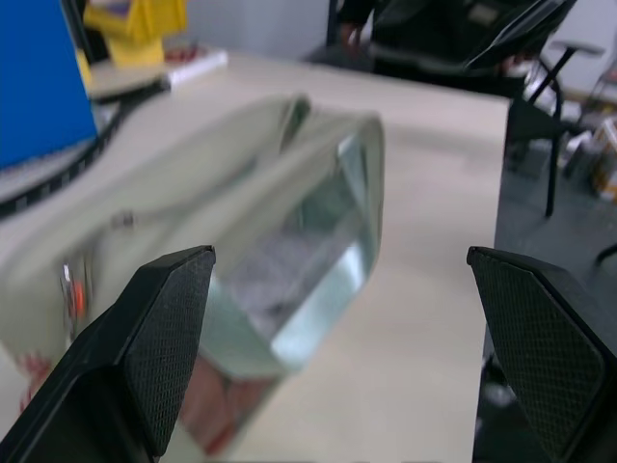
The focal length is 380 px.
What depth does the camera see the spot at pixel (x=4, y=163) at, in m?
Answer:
0.436
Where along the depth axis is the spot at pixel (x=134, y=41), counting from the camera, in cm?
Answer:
71.4
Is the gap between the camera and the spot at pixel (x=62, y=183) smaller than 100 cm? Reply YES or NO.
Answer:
YES
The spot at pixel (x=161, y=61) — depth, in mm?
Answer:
773
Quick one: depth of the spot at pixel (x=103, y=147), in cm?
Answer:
49.1
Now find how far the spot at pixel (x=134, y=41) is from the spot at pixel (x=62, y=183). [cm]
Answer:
42.6
